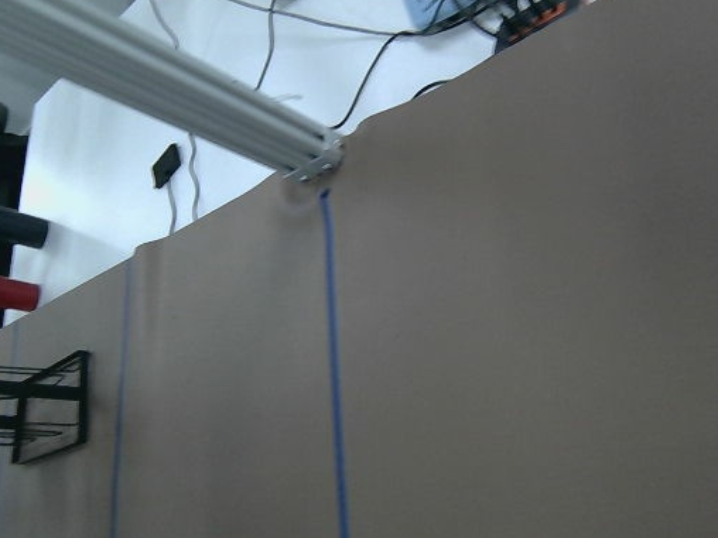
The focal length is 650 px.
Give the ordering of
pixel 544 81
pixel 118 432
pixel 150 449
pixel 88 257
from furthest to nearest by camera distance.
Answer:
pixel 88 257 → pixel 118 432 → pixel 150 449 → pixel 544 81

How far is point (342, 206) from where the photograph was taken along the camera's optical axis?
64.2 centimetres

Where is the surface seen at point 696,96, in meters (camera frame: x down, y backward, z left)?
(-0.110, -0.410, -0.215)

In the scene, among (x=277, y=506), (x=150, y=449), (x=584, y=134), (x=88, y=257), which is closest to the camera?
(x=584, y=134)

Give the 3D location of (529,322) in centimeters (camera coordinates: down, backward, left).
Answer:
(3.8, -46.1, -12.2)

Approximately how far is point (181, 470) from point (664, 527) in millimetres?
552

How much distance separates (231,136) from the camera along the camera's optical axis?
0.596 metres

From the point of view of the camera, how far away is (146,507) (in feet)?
2.611

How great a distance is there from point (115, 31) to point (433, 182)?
26.8 centimetres

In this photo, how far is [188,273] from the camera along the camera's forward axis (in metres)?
0.840

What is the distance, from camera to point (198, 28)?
4.073ft

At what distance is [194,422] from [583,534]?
1.596 feet

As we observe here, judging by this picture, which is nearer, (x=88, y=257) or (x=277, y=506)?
(x=277, y=506)

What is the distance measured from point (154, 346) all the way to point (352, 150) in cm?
40.7

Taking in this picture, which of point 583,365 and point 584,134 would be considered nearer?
point 583,365

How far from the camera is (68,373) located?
3.400 ft

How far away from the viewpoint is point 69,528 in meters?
0.943

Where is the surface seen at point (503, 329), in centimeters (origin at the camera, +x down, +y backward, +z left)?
(4.5, -47.5, -10.7)

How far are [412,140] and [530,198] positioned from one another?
0.483 ft

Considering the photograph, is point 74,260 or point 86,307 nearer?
point 86,307

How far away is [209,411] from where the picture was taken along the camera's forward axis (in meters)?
0.738

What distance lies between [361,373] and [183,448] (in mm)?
302

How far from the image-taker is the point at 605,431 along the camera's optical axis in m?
0.402
